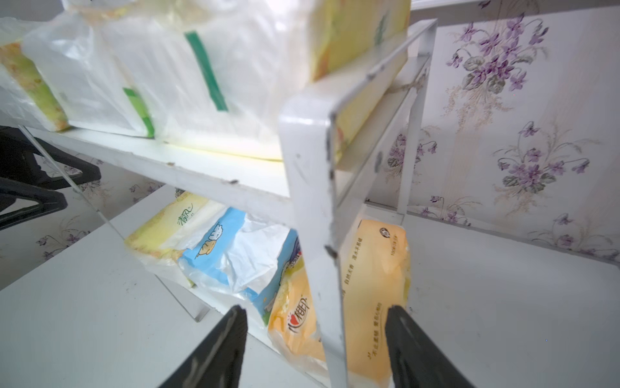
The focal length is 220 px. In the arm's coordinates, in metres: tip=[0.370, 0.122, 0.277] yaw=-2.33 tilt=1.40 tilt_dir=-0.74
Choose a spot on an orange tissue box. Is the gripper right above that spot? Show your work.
Orange tissue box: pixel (373, 275)
Going straight down, the gripper lands at: (313, 316)
Gap right in the image: about 0.043 m
Gap up in the image: about 0.063 m
Image right, in the arm's axes = (cos(yaw), sin(yaw)) = (cos(-2.33), sin(-2.33)) = (-0.688, -0.725)
Image up, in the arm's axes = (-sin(yaw), cos(yaw)) = (0.725, -0.688)
Move = gap right * image right + gap up * image up = 0.043 * (-0.688, -0.725) + 0.063 * (0.725, -0.688) = (0.016, -0.075) m
New position = tip + move = (0.370, 0.122) + (0.016, -0.075) = (0.386, 0.047) m
Distance to move = sqrt(0.016^2 + (-0.075)^2) = 0.077 m
Lined up (within 0.02 m)? 0.077 >= 0.02, so no
